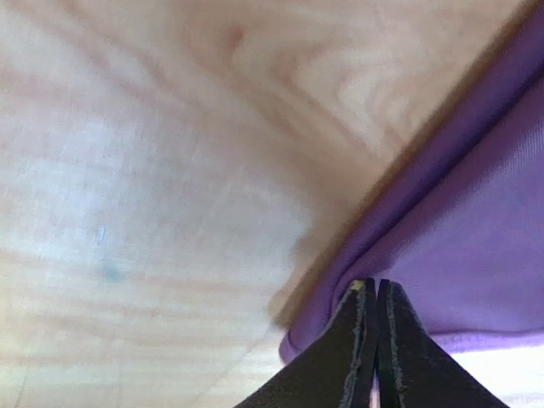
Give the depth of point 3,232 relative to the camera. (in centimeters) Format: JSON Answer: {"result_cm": 12.3}
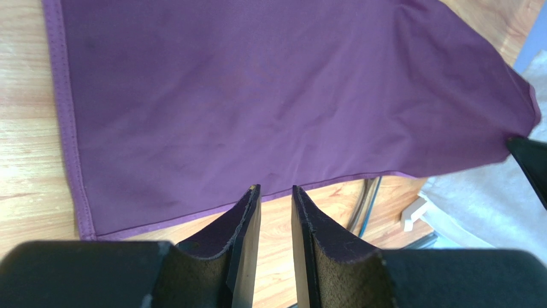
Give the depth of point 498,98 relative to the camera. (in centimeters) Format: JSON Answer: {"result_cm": 30.0}
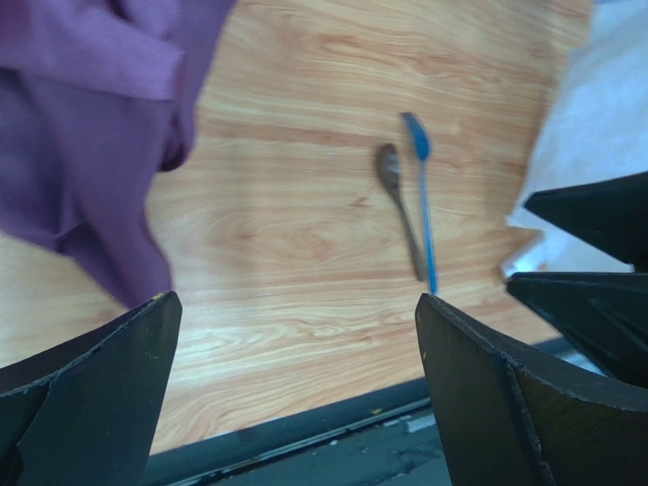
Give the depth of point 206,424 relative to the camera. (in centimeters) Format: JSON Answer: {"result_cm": 36.7}
